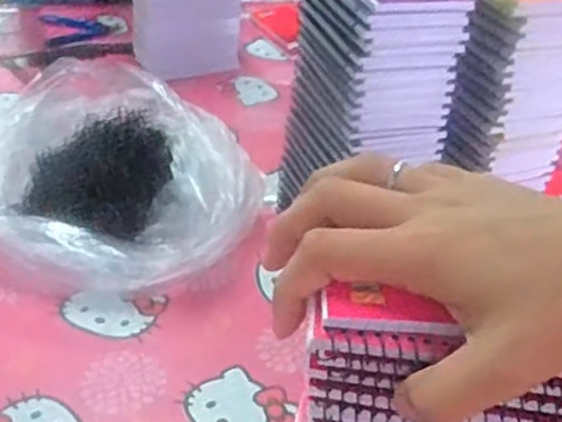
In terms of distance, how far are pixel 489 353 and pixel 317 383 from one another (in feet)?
0.254

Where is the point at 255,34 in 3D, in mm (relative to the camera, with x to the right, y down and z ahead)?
(-41, -290, 1221)

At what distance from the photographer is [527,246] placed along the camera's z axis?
0.866 feet

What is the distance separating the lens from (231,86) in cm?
107.2

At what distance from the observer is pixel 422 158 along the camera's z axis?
65.2 centimetres

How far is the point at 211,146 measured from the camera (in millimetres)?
736

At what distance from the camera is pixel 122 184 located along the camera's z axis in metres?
0.733

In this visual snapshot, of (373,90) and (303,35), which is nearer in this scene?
(373,90)

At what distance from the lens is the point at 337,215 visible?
30.8cm

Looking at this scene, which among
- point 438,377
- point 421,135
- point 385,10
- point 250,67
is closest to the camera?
point 438,377

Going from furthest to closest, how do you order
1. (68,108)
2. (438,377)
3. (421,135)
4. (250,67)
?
(250,67)
(68,108)
(421,135)
(438,377)

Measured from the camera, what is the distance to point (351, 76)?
0.585 metres

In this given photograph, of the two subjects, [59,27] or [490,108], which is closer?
[490,108]

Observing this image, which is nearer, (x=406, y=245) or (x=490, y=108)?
(x=406, y=245)

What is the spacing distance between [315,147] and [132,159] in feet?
0.607

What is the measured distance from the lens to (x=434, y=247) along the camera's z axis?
27.5 cm

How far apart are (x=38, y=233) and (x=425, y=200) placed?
1.521 feet

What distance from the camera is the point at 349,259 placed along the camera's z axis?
283 mm

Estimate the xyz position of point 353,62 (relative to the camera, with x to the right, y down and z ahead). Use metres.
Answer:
(0.056, -0.116, 0.582)

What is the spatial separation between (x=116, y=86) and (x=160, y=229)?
8.12 inches

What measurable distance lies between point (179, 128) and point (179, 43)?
1.091 feet

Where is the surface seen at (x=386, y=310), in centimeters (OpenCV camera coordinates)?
(4.0, 3.8, 28.5)

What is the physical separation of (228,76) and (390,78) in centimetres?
54.6
